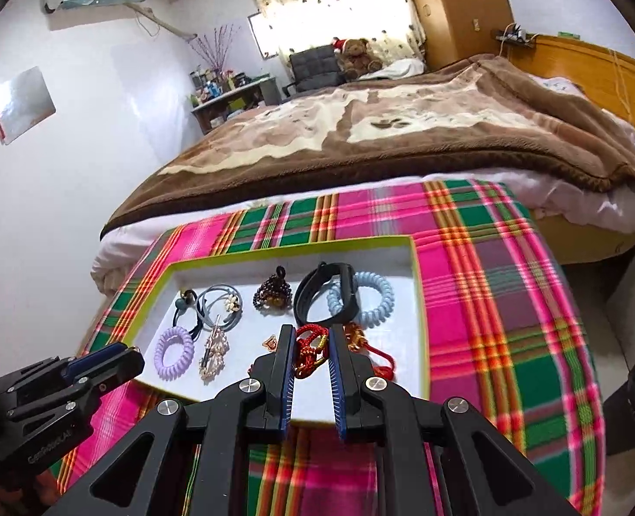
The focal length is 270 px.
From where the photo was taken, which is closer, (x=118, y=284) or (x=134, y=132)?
(x=118, y=284)

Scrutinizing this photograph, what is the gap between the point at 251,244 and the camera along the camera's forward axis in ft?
1.084

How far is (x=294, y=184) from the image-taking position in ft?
1.604

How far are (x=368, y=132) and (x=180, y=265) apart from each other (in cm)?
64.5

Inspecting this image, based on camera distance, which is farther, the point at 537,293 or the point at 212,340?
the point at 212,340

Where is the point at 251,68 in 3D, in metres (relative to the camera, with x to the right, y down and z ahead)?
(-0.630, -1.857, 2.084)

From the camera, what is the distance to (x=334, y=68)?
1.897 meters

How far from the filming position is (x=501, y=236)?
0.724 ft

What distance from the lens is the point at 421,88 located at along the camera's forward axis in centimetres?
105.5

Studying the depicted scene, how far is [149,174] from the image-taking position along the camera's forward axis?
1.563 meters

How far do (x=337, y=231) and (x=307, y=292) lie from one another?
9.8 cm

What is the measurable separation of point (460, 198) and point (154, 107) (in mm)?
2227

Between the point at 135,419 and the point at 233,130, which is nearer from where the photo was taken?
the point at 135,419

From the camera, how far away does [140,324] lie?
0.240 meters

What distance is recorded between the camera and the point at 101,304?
43.99 inches

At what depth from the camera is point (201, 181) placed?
2.335 ft

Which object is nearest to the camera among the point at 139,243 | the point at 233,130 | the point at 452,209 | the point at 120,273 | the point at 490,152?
the point at 452,209

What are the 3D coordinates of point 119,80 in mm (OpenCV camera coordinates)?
(-1367, -1266, 1165)

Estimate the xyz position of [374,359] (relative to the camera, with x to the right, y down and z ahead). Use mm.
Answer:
(41, 72, 177)

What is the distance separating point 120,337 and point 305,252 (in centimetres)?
26.9

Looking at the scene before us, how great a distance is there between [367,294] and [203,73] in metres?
2.842

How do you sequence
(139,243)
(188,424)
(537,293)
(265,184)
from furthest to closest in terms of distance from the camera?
1. (139,243)
2. (265,184)
3. (537,293)
4. (188,424)

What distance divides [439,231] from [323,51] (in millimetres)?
2380
